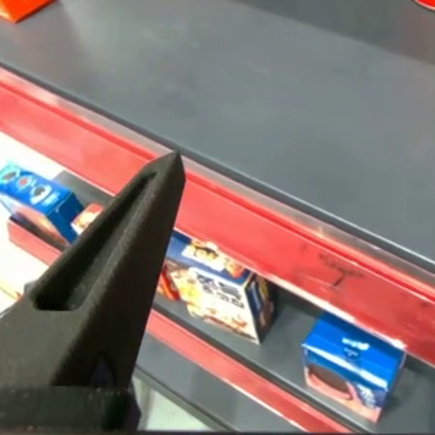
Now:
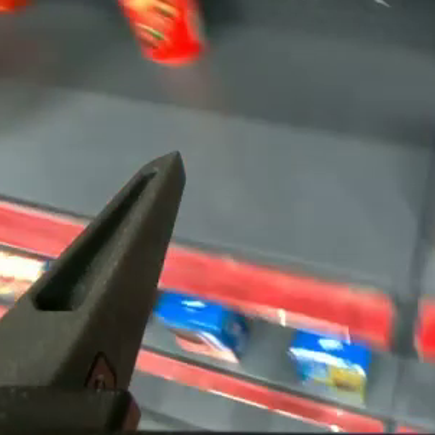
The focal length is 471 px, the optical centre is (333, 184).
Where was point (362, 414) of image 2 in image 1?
out of view
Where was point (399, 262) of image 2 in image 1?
out of view
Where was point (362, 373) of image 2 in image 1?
out of view
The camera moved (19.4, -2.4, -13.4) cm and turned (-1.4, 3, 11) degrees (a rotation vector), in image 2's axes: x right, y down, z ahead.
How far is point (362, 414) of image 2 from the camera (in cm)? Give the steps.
Match in image 1: out of view, so can't triangulate
Depth: about 69.3 cm
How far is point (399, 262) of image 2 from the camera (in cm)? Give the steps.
Match in image 1: out of view, so can't triangulate
Depth: about 37.5 cm
